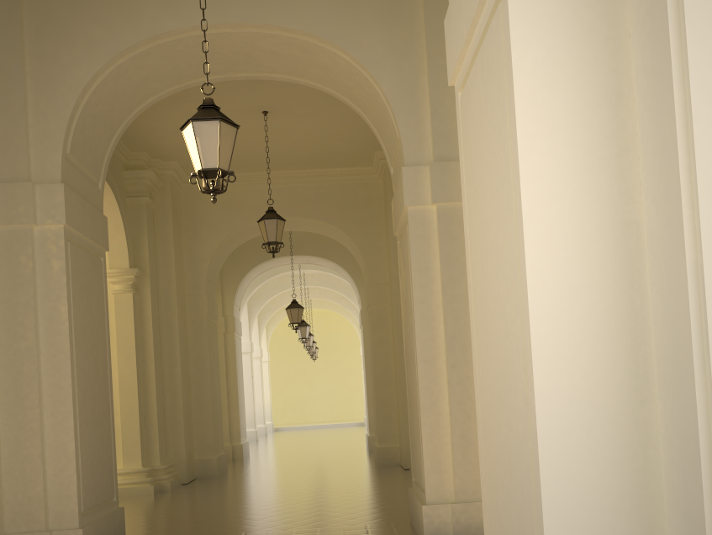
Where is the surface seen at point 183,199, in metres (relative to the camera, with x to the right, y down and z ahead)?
(-3.79, -1.46, 16.64)

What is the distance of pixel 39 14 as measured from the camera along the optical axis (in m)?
8.22

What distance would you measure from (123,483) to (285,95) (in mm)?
7495

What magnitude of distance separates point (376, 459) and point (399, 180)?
954 centimetres

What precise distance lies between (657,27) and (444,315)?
4722 millimetres

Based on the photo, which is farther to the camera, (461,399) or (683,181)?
(461,399)

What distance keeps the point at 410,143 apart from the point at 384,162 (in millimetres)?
7702

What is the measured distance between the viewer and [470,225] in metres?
4.57

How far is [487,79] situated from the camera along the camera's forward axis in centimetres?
397

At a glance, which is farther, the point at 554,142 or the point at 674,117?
the point at 554,142

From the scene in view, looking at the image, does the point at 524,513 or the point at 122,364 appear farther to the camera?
the point at 122,364

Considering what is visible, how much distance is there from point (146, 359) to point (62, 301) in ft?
22.3

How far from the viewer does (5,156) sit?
7854 millimetres

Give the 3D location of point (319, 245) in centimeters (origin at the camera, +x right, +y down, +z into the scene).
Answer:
(-102, -60, 2114)

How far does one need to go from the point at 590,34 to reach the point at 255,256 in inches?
707

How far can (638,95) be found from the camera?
11.2 feet

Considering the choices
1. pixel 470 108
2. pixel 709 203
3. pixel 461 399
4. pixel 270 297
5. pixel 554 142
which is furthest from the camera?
pixel 270 297

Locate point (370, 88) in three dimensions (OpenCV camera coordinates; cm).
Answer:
(16, -196, 858)

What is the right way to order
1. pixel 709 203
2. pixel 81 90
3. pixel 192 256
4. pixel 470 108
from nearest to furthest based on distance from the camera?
1. pixel 709 203
2. pixel 470 108
3. pixel 81 90
4. pixel 192 256

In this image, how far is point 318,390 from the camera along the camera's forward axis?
42.3 meters

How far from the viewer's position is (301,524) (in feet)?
29.8

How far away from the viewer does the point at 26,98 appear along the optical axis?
26.3 feet

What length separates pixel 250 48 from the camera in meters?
8.84
